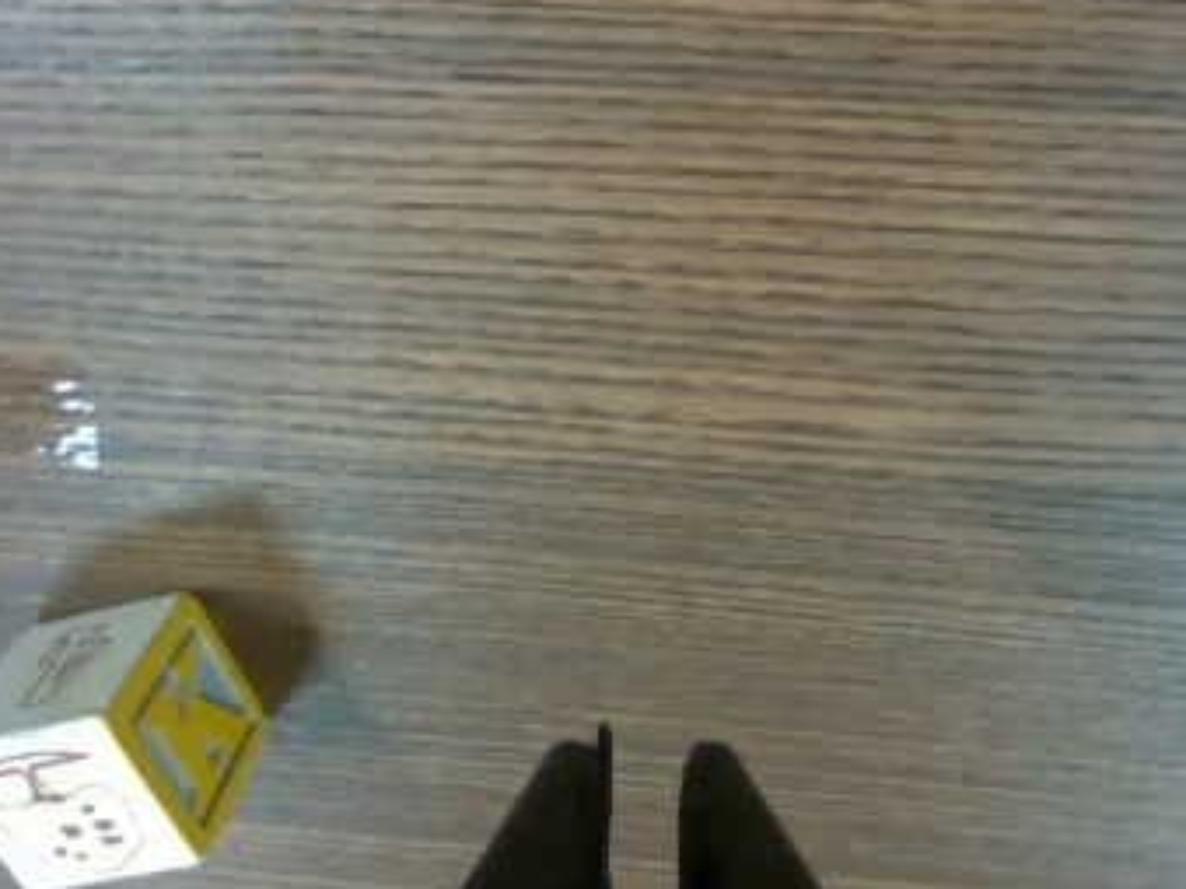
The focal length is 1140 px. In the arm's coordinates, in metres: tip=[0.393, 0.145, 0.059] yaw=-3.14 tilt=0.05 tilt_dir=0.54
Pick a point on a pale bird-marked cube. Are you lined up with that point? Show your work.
Pale bird-marked cube: pixel (89, 761)
Spot straight below the gripper: (667, 408)
Error right in the image ≈ -0.077 m
Error up in the image ≈ -0.042 m
Image right, in the arm's axes = (cos(yaw), sin(yaw)) = (cos(-3.14), sin(-3.14)) = (-1.000, -0.002)
Image up, in the arm's axes = (-sin(yaw), cos(yaw)) = (0.002, -1.000)
Move = error right · image right + error up · image up = -0.077 · (-1.000, -0.002) + (-0.042) · (0.002, -1.000) = (0.077, 0.042) m
Goal = tip + move = (0.393, 0.145) + (0.077, 0.042) = (0.470, 0.187) m
Distance to move = √(0.077² + 0.042²) = 0.088 m
Lined up (within 0.02 m)? 0.088 ≥ 0.02, so no
